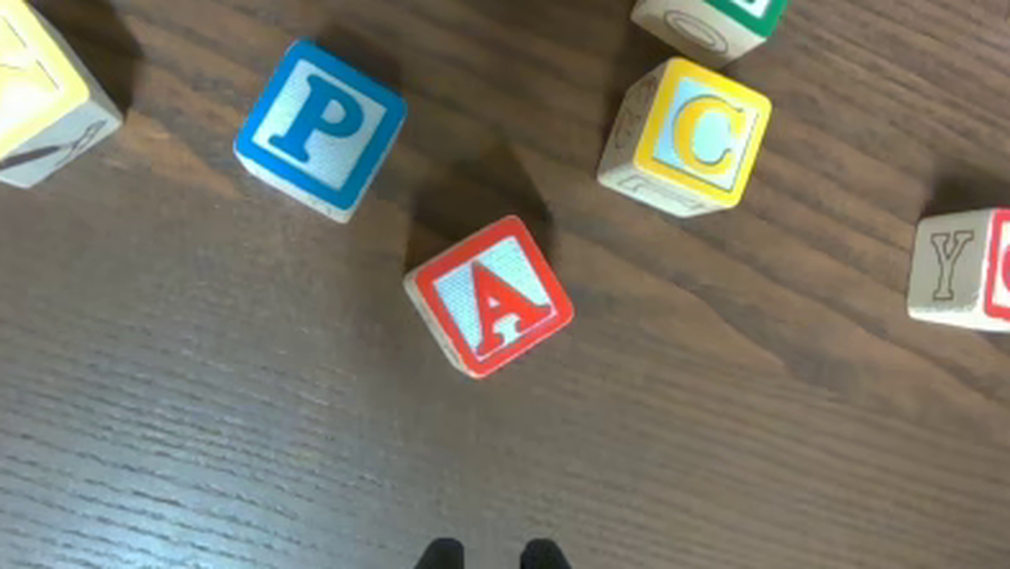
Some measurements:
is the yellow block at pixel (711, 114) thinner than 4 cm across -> Yes
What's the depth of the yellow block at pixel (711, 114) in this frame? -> About 20.7 cm
